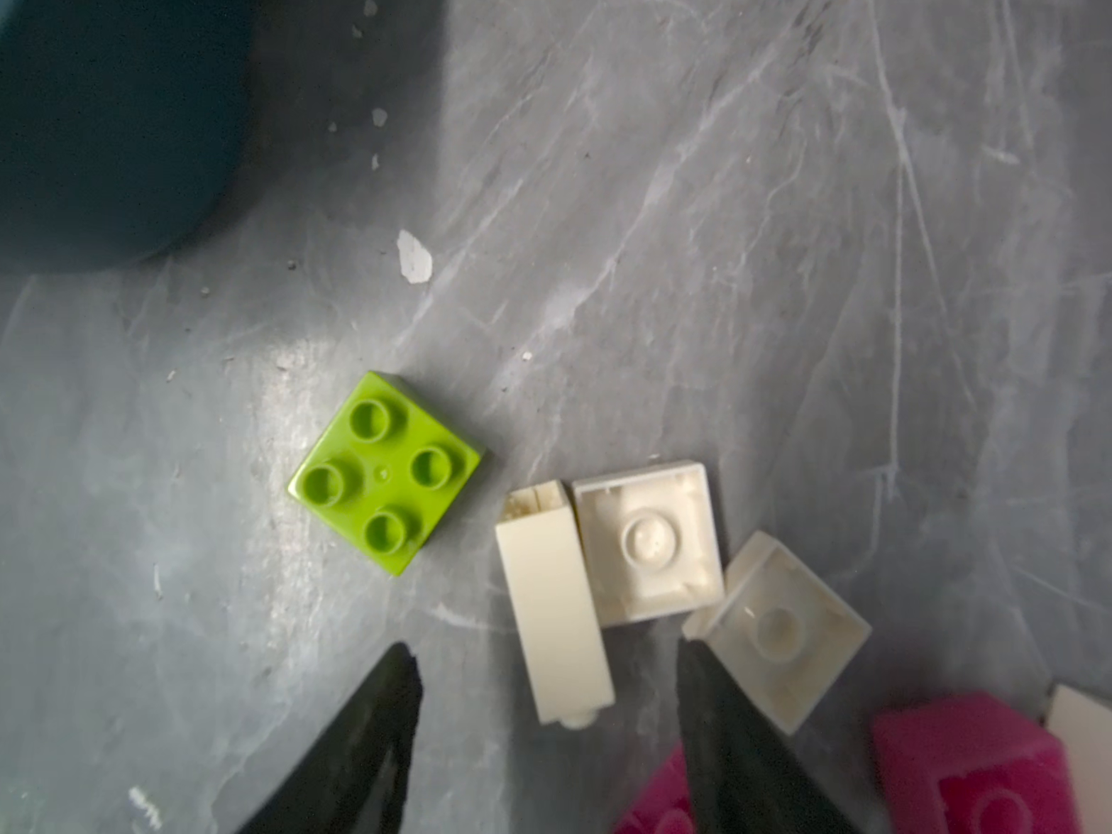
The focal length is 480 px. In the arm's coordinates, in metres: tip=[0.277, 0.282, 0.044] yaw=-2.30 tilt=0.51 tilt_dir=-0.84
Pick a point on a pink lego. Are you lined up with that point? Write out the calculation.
Pink lego: at (972, 764)
Where the gripper would land: (533, 649)
Gap right in the picture ≈ 0.098 m
Gap up in the picture ≈ -0.028 m
Picture right, in the arm's axes = (cos(yaw), sin(yaw)) = (cos(-2.30), sin(-2.30)) = (-0.666, -0.746)
Picture up, in the arm's axes = (-sin(yaw), cos(yaw)) = (0.746, -0.666)
Move = gap right × picture right + gap up × picture up = 0.098 × (-0.666, -0.746) + (-0.028) × (0.746, -0.666) = (-0.086, -0.054) m
Target = tip + move = (0.277, 0.282) + (-0.086, -0.054) = (0.191, 0.228) m
Length of the move = √((-0.086)² + (-0.054)²) = 0.102 m
Lined up (within 0.02 m)? 0.102 ≥ 0.02, so no
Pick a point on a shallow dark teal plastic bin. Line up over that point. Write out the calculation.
Shallow dark teal plastic bin: at (40, 111)
Where the gripper would land: (533, 649)
Gap right in the picture ≈ -0.081 m
Gap up in the picture ≈ 0.092 m
Picture right, in the arm's axes = (cos(yaw), sin(yaw)) = (cos(-2.30), sin(-2.30)) = (-0.666, -0.746)
Picture up, in the arm's axes = (-sin(yaw), cos(yaw)) = (0.746, -0.666)
Move = gap right × picture right + gap up × picture up = -0.081 × (-0.666, -0.746) + 0.092 × (0.746, -0.666) = (0.123, -0.001) m
Target = tip + move = (0.277, 0.282) + (0.123, -0.001) = (0.400, 0.281) m
Length of the move = √(0.123² + (-0.001)²) = 0.123 m
Already lined up (within 0.02 m)? 0.123 ≥ 0.02, so no
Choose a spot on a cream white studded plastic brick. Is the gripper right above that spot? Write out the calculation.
Cream white studded plastic brick: at (783, 631)
Where the gripper would land: (533, 649)
Gap right in the picture ≈ 0.063 m
Gap up in the picture ≈ -0.006 m (as if seen from straight overhead; perspective puts the point's pixel above the landing spot)
Picture right, in the arm's axes = (cos(yaw), sin(yaw)) = (cos(-2.30), sin(-2.30)) = (-0.666, -0.746)
Picture up, in the arm's axes = (-sin(yaw), cos(yaw)) = (0.746, -0.666)
Move = gap right × picture right + gap up × picture up = 0.063 × (-0.666, -0.746) + (-0.006) × (0.746, -0.666) = (-0.046, -0.043) m
Target = tip + move = (0.277, 0.282) + (-0.046, -0.043) = (0.231, 0.239) m
Length of the move = √((-0.046)² + (-0.043)²) = 0.063 m
Lined up (within 0.02 m)? 0.063 ≥ 0.02, so no
